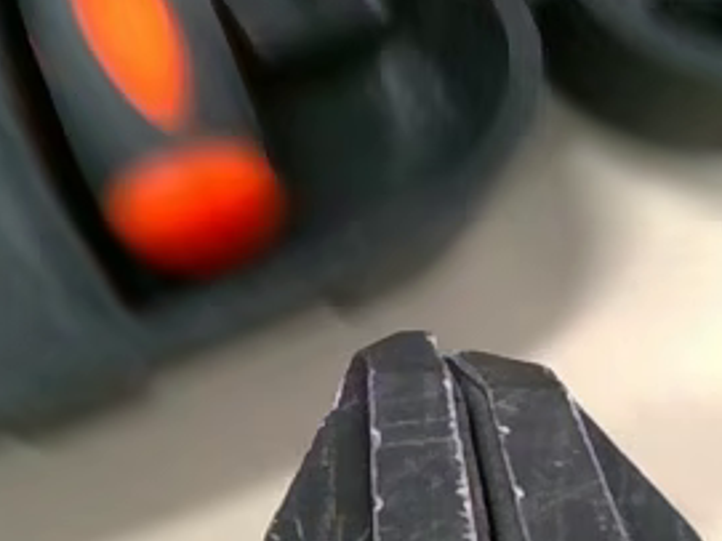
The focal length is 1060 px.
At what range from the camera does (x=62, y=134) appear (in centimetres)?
14.0

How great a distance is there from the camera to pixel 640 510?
0.07 metres

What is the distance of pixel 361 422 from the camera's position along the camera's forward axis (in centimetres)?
7.9

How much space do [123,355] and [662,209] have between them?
7.8 centimetres

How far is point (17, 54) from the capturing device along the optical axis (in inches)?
5.67

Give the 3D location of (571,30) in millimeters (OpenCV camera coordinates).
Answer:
(30, -34, 153)

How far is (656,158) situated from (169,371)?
0.08 m

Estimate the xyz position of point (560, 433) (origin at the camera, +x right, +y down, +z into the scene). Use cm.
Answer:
(1.5, 1.2, 7.7)

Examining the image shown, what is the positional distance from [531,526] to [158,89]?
89 millimetres

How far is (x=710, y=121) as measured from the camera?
15.2cm

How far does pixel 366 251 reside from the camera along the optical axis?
0.13 m

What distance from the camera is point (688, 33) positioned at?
146mm

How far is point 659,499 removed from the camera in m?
0.07

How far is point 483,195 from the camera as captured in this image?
136 millimetres

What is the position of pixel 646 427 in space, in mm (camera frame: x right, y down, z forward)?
(38, 21, 139)
